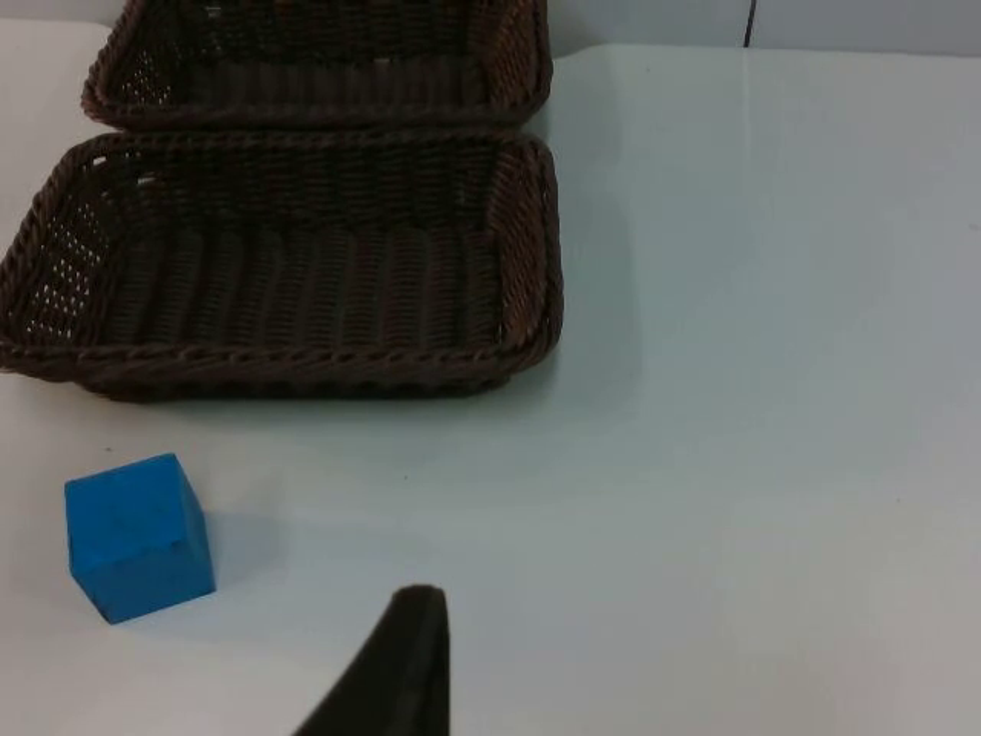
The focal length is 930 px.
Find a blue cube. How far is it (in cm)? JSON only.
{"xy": [137, 535], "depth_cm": 40.5}
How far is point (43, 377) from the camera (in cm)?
46.1
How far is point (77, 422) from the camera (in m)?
0.512
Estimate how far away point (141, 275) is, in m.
0.567
